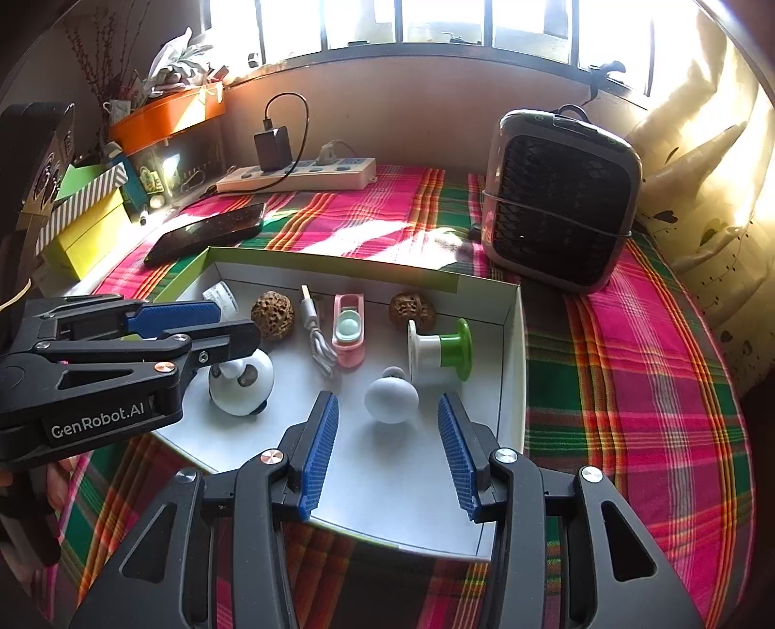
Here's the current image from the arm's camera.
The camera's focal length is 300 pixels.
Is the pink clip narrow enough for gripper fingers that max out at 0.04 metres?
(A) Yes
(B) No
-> A
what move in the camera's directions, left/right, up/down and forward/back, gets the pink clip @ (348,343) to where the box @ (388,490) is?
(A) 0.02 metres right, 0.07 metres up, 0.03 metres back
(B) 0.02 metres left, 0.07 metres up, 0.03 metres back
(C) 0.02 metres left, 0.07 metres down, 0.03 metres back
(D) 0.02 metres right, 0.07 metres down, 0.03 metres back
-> D
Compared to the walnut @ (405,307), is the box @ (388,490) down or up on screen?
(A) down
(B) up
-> A
